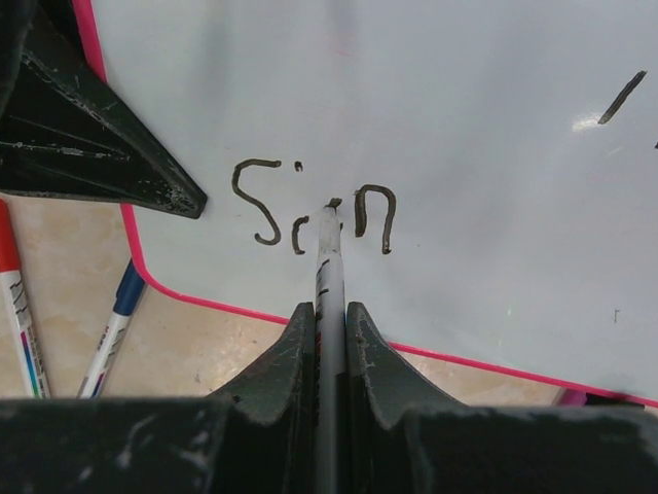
<question>Depth estimate for pixel x=520, y=315, please. Measure in centimeters.</question>
<answer>21.2</answer>
<question>Distance from camera to pixel x=397, y=206 minus distance to pixel x=386, y=23: what is it? Measure in centimeters.</question>
<answer>4.9</answer>
<question>As seen in the photo, which lies farther from the camera: pixel x=11, y=40 or pixel x=348, y=38?</question>
<answer>pixel x=348, y=38</answer>
<question>Distance of pixel x=415, y=261 from the lens? Measure in centimeters.</question>
<answer>19.7</answer>
